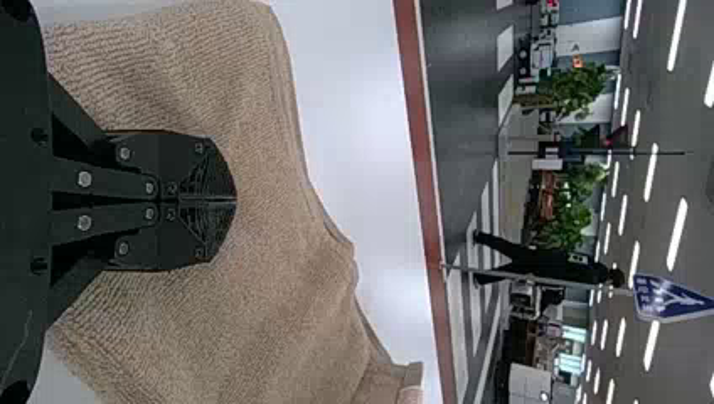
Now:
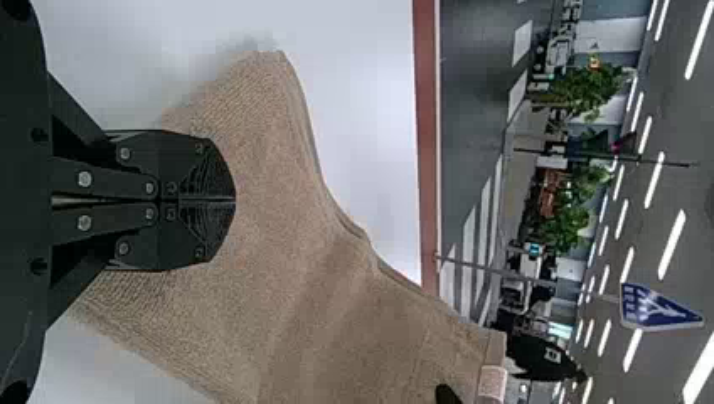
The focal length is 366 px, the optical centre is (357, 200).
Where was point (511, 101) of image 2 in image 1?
[500, 106]
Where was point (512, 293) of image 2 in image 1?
[522, 299]
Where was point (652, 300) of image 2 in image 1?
[667, 290]
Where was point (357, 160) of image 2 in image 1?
[342, 114]
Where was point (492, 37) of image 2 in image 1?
[476, 44]
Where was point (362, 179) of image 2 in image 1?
[350, 138]
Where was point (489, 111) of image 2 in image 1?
[480, 118]
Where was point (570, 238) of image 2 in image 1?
[573, 238]
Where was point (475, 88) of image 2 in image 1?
[464, 94]
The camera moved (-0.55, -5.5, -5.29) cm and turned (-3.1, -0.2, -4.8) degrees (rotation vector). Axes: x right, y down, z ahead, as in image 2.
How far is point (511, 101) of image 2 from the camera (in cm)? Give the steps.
In image 1: (500, 106)
Lens distortion: small
Corrected for the turn = (500, 106) rotated by (3.1, 0.2, 4.8) degrees = (512, 97)
Shift in y = 97 - 101 = -4 px, too small to triangulate
Depth by eye ≈ 648.7 cm
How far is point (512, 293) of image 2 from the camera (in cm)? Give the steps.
In image 1: (522, 299)
Lens distortion: small
Corrected for the turn = (522, 299) rotated by (3.1, 0.2, 4.8) degrees = (513, 291)
Shift in y = 291 - 293 = -2 px, too small to triangulate
Depth by eye ≈ 828.0 cm
